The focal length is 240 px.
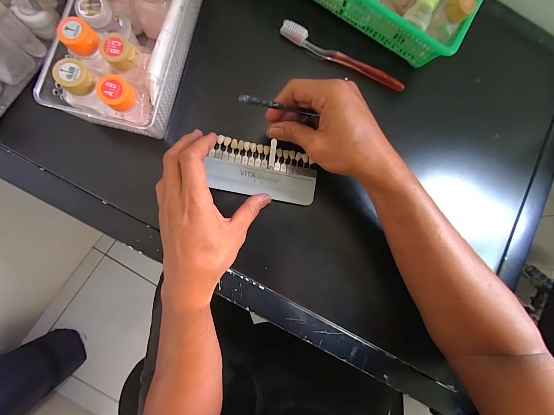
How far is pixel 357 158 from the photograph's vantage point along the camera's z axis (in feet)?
0.767

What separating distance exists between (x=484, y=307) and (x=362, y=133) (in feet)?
0.677

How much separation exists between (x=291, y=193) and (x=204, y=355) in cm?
22.3

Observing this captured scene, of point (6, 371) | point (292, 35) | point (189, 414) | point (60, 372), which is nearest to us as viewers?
point (189, 414)

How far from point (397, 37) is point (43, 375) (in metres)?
1.196

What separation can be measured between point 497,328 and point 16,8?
60.0cm

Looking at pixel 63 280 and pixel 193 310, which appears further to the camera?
pixel 63 280

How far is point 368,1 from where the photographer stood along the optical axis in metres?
0.301

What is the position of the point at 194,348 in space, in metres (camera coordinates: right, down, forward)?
(-0.094, 0.160, 0.268)

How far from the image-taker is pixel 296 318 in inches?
11.55

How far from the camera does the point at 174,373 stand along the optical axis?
281mm

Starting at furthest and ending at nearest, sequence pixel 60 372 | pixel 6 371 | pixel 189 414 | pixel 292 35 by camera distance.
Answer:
pixel 60 372
pixel 6 371
pixel 292 35
pixel 189 414

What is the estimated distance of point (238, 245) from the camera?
0.262 metres

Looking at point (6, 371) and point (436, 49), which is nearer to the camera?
point (436, 49)

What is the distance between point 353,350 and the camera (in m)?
0.296

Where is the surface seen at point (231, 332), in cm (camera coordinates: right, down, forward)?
(-7.7, 21.4, 40.5)

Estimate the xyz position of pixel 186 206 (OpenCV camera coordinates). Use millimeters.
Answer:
(-87, -1, 229)

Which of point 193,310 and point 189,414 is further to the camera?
point 189,414

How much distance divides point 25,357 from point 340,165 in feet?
3.297

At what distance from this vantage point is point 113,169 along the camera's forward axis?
357 mm

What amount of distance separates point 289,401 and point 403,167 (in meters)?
0.378

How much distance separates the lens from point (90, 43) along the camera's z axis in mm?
232

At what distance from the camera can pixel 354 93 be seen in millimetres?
232
